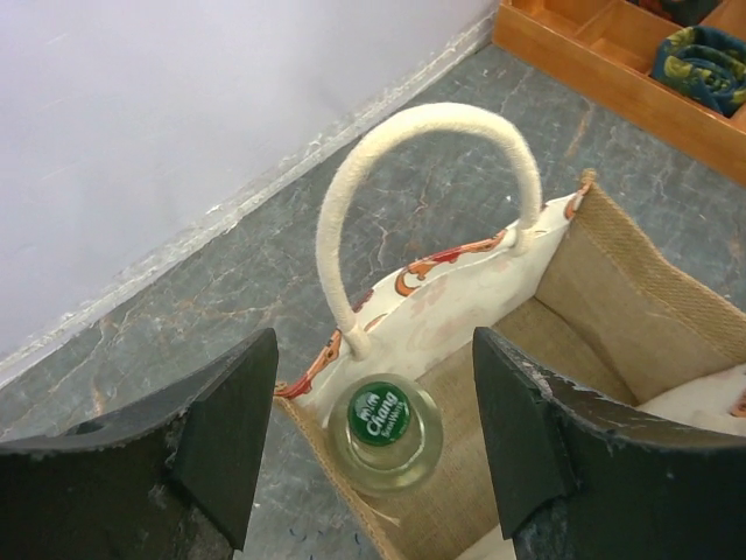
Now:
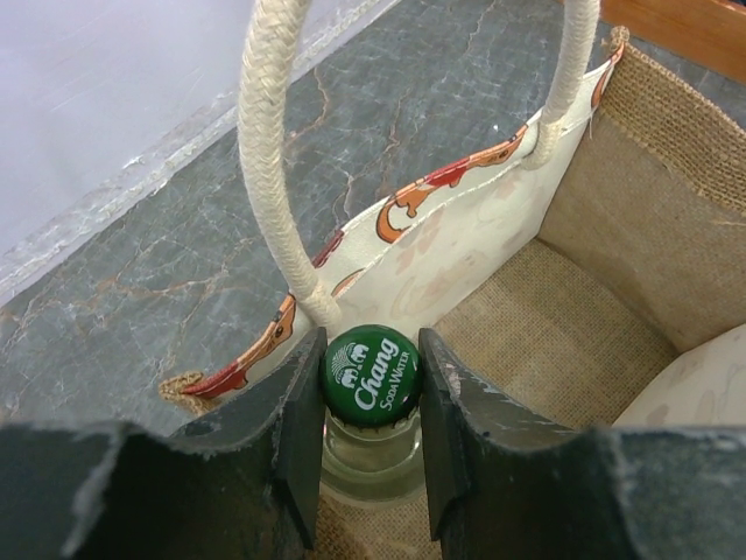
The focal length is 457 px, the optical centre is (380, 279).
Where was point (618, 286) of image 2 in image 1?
[592, 344]
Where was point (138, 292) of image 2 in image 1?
[210, 312]
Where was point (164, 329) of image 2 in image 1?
[229, 345]
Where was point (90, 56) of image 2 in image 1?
[197, 135]
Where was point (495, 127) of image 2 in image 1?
[508, 198]
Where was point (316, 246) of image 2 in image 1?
[353, 288]
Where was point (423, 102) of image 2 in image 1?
[450, 171]
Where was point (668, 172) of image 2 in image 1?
[619, 272]
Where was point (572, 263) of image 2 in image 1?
[560, 320]
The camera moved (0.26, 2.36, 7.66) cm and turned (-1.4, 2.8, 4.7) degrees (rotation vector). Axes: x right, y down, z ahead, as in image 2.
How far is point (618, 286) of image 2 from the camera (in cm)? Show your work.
Match in image 1: (592, 344)
Lens distortion: small
Corrected for the turn = (592, 344) rotated by (1.4, -2.8, -4.7) degrees = (569, 315)
Shift in x = 569 - 618 = -49 px
Pixels from centre = 569 - 380 = 189 px
Depth = (focal length * move right - pixels from centre * move ahead) / shift = (457 * 0.26 - 189 * 7.66) / (-49) = (118.82 - 1447.74) / (-49) = -1328.92 / (-49) = 27.1 cm
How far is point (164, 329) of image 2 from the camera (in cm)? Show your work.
Match in image 1: (229, 345)
Lens distortion: small
Corrected for the turn = (229, 345) rotated by (1.4, -2.8, -4.7) degrees = (210, 348)
Shift in x = 210 - 164 = 46 px
Pixels from centre = 210 - 380 = -170 px
Depth = (focal length * move right - pixels from centre * move ahead) / shift = (457 * 0.26 - (-170) * 7.66) / 46 = (118.82 - (-1302.2)) / 46 = 1421.02 / 46 = 30.9 cm
